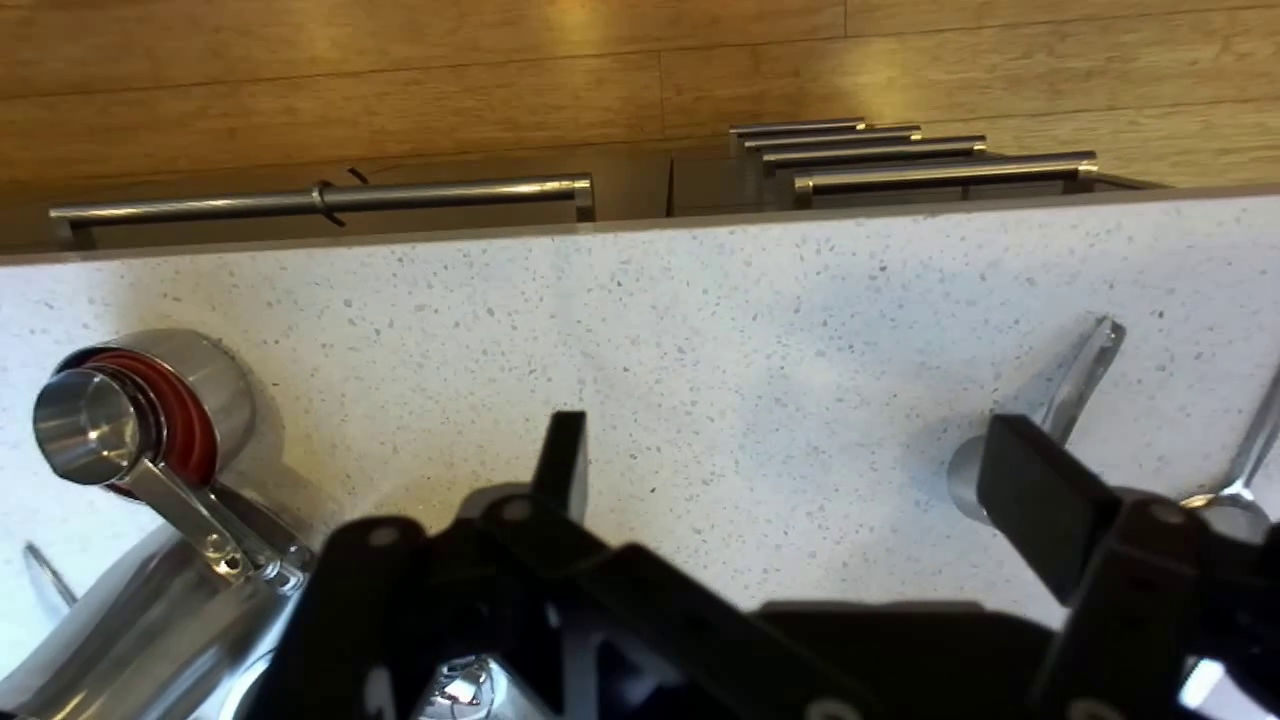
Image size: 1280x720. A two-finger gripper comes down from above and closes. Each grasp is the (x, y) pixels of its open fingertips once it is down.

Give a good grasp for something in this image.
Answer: [[1054, 354], [1104, 389]]

